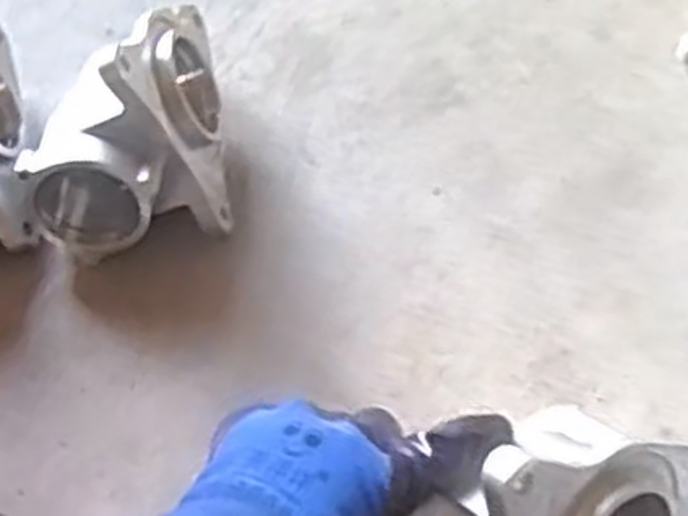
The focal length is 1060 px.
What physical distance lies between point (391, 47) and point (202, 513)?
41.6cm

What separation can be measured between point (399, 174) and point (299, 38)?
135 mm

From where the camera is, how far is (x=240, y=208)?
645 mm

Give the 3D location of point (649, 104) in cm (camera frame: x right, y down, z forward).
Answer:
(19.9, -10.3, 73.5)

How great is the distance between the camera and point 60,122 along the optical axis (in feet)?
1.938

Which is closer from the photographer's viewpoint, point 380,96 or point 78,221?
point 78,221

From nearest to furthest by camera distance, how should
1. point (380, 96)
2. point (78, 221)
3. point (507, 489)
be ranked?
point (507, 489) < point (78, 221) < point (380, 96)

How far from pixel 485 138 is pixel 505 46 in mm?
90

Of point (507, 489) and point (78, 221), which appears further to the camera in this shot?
point (78, 221)

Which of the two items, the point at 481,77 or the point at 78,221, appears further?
the point at 481,77

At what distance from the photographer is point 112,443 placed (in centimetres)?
55.4

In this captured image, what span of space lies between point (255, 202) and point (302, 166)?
43mm

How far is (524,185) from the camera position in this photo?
69.1 cm

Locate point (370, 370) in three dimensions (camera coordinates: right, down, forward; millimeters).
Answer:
(13, 62, 600)

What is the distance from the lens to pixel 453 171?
2.264 feet

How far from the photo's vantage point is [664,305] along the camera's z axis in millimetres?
642

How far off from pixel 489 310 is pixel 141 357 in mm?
201

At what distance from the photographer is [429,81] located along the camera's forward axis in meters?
0.731

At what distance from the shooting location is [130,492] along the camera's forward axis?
545 millimetres

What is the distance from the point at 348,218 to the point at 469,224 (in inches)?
2.91

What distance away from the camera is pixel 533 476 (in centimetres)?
45.1

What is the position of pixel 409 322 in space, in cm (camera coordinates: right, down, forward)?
(3.5, 3.6, 61.9)

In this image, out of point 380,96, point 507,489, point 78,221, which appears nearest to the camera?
point 507,489
